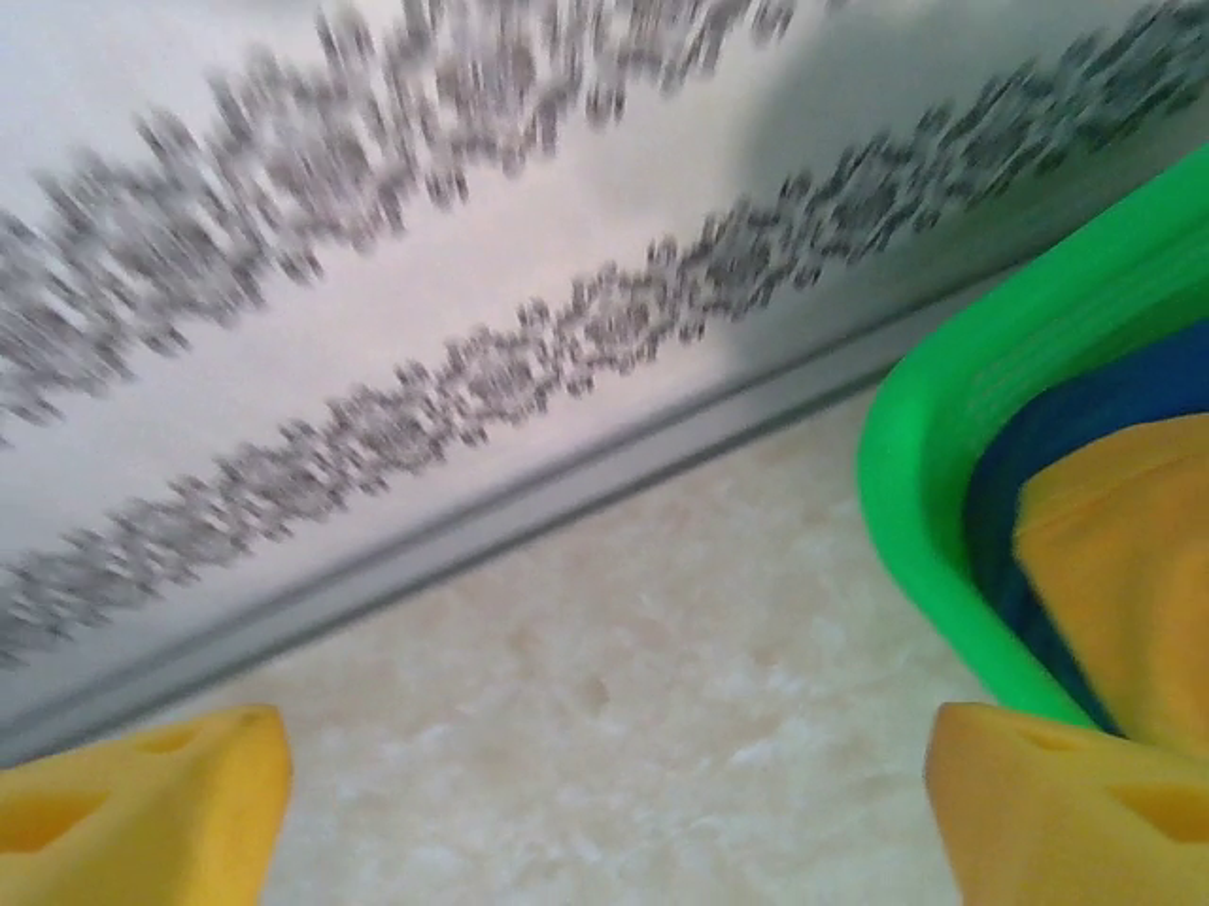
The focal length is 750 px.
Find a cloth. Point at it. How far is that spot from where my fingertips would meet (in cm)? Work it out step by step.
Where the fingertips would meet: pixel (610, 741), depth ≈ 9.3 cm
Cloth: pixel (1115, 520), depth ≈ 21.4 cm
Forward = object depth − fingertip depth = 21.4 − 9.3 = 12.1 cm
Right of the fingertips ≈ 14.8 cm
Down from the fingertips ≈ -1.8 cm
Straight-line distance = √(forward² + right² + down²) = √(12.1² + 14.8² + (-1.8)²) = 19.2 cm
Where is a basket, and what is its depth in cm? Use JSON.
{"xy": [1123, 284], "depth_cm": 26.4}
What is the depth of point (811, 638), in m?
0.324
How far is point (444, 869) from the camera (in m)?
0.332
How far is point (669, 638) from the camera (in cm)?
34.3
